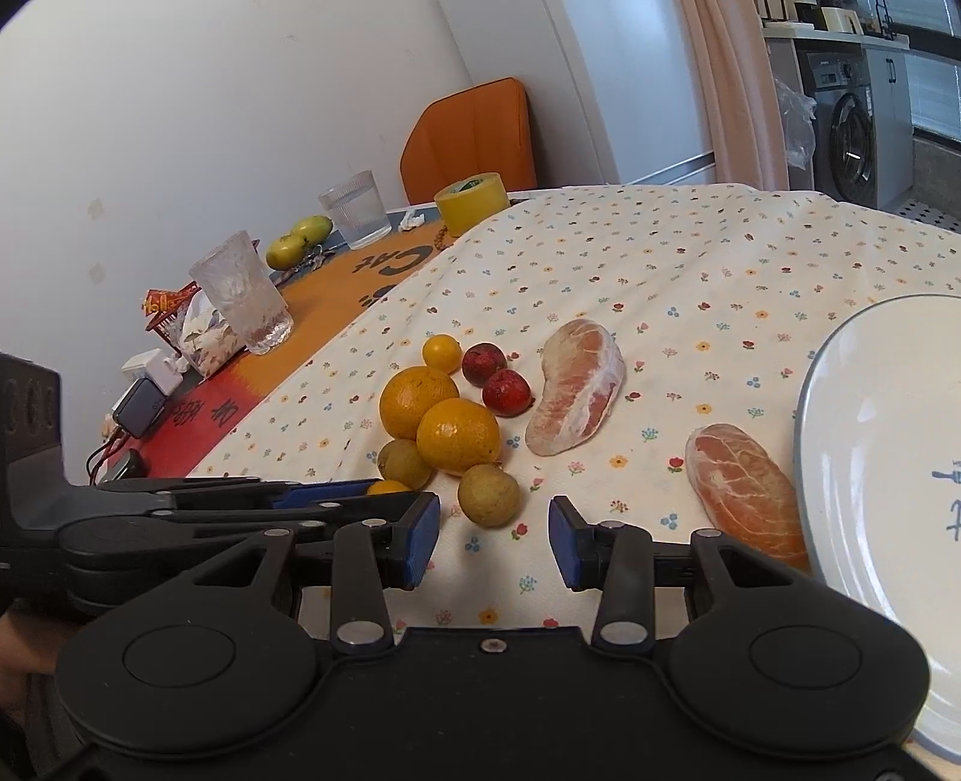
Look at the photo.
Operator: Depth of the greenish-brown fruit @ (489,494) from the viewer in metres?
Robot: 0.181 m
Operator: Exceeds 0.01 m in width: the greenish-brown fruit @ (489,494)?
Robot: Yes
